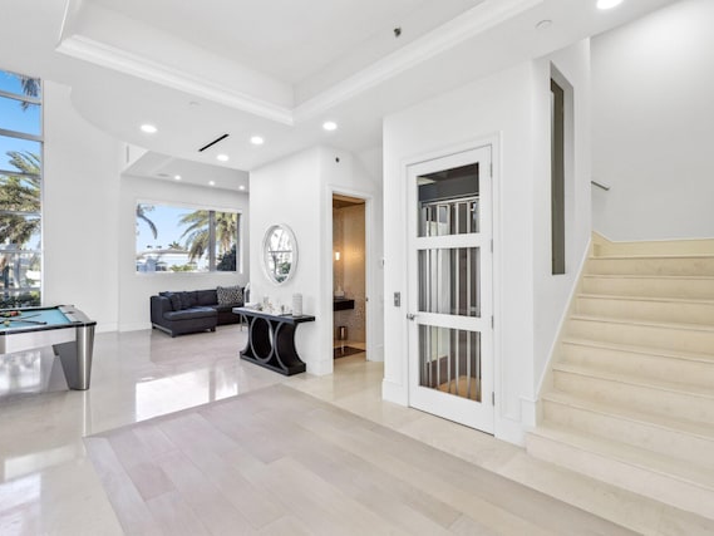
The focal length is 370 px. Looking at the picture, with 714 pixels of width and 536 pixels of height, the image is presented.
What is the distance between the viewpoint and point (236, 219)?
9.58 meters

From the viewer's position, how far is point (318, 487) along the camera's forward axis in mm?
2308

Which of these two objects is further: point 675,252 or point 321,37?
point 675,252

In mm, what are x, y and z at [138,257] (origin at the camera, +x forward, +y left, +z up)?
(8121, 4816, 221)

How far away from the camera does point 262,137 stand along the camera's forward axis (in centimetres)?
442

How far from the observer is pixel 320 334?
15.5 ft

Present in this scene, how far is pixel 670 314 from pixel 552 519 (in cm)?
217

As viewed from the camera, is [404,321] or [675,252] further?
[675,252]

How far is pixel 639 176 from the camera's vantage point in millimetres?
4964

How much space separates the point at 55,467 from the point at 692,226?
6803 mm

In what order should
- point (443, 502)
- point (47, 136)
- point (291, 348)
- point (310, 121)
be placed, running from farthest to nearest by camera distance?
point (47, 136)
point (291, 348)
point (310, 121)
point (443, 502)

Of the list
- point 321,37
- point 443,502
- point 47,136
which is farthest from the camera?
point 47,136

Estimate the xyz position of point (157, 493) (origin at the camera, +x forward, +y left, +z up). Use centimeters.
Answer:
(224, 122, -138)

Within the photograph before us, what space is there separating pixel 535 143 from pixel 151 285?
8.11m

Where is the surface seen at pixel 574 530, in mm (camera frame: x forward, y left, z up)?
(1932, -1121, -1355)

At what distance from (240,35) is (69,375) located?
13.2 feet

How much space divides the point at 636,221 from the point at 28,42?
6.54m

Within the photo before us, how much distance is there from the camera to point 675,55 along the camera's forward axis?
15.6ft

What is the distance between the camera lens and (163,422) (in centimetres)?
326

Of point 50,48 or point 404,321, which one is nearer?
point 50,48

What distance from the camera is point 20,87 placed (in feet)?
22.5

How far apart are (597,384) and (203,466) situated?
2.97 m

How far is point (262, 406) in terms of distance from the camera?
3.64 metres
